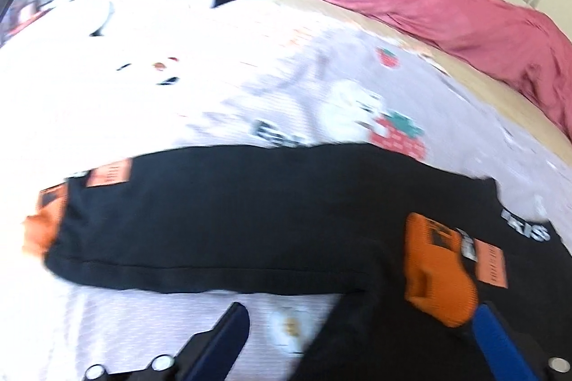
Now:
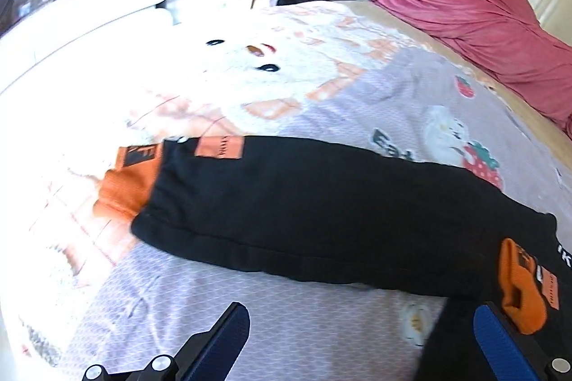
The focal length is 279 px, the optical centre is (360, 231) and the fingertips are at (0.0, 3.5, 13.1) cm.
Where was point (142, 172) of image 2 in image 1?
[50, 211]
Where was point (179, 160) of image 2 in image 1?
[77, 194]
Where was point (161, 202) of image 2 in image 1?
[62, 237]
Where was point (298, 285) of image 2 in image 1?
[166, 297]
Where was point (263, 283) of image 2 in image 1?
[136, 299]
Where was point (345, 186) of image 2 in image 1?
[214, 189]
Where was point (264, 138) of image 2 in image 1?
[148, 155]
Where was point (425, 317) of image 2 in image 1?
[303, 320]
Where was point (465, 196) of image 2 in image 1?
[364, 174]
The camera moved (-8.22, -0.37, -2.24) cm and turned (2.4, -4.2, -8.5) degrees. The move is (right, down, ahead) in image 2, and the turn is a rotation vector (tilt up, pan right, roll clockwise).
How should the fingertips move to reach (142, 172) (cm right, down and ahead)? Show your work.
In image 1: (50, 211)
Lens distortion: too large to triangulate
Depth ≈ 16.7 cm
Right of the camera ≈ -17.2 cm
Down from the camera ≈ -4.7 cm
From the fingertips = (right, down, depth) - fingertips = (-17.2, -4.7, 16.7) - (0.0, 3.5, 13.1) = (-17.2, -8.2, 3.6) cm
Between the fingers? no
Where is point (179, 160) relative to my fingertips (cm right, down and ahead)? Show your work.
In image 1: (77, 194)
Lens distortion: too large to triangulate
Depth ≈ 18.6 cm
Right of the camera ≈ -14.7 cm
Down from the camera ≈ -5.8 cm
From the fingertips = (right, down, depth) - fingertips = (-14.7, -5.8, 18.6) - (0.0, 3.5, 13.1) = (-14.7, -9.3, 5.5) cm
Between the fingers? no
